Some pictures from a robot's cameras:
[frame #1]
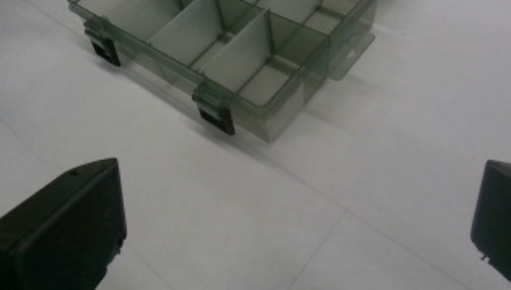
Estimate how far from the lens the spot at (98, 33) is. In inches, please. Around 10 inches.
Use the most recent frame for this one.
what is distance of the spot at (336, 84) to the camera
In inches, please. Estimated at 10 inches.
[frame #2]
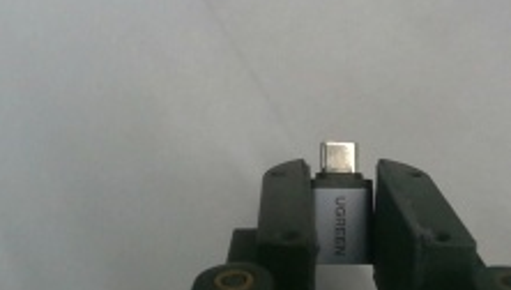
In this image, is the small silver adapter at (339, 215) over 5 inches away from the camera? nope
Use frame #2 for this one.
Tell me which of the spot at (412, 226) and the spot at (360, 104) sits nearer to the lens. The spot at (412, 226) is in front.
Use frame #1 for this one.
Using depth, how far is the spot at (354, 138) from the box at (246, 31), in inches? roughly 4 inches
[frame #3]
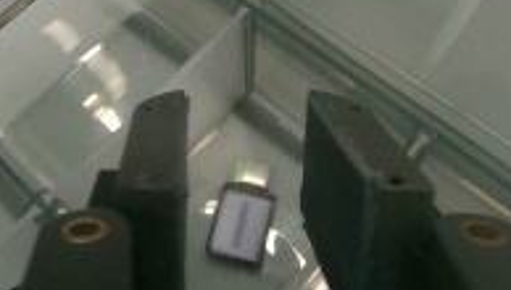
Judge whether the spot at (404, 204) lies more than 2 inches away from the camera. yep
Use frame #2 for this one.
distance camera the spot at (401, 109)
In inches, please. Close to 6 inches.
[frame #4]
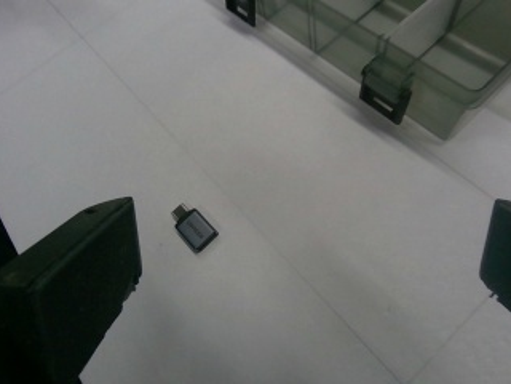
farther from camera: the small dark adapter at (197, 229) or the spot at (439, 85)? Farther: the small dark adapter at (197, 229)
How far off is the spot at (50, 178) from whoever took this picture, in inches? Approximately 9 inches.
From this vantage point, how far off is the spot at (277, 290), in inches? About 7 inches from the camera.
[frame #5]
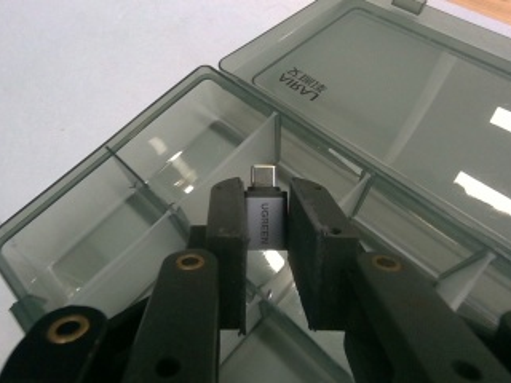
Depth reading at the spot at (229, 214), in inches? Somewhere near 3 inches.
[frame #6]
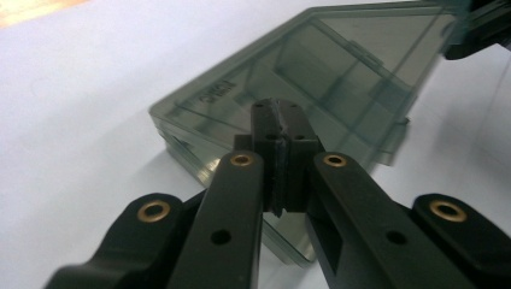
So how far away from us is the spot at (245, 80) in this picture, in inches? Maybe 10 inches.
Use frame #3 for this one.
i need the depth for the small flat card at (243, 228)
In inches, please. Close to 6 inches.
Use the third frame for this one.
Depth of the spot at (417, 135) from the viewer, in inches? About 5 inches.
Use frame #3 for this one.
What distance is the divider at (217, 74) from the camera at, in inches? I'd estimate 6 inches.
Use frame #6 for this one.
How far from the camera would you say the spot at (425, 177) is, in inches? The spot at (425, 177) sits about 10 inches away.
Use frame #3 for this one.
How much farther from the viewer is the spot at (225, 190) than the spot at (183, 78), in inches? Around 1 inch, I think.
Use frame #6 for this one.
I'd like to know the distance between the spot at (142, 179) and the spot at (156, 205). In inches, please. roughly 5 inches
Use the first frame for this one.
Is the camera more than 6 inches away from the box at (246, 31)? yep
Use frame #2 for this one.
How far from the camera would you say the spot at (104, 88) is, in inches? I'd say 7 inches.
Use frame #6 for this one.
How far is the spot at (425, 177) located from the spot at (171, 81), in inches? About 10 inches.
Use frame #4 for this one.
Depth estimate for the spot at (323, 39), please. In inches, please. Estimated at 8 inches.
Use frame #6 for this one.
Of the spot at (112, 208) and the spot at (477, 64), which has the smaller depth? Pretty sure it's the spot at (112, 208).
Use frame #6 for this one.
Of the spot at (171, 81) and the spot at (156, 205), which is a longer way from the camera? I'd go with the spot at (171, 81).
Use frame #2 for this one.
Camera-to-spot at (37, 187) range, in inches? 6 inches.
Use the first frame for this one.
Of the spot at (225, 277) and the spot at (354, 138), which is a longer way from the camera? It would be the spot at (354, 138).
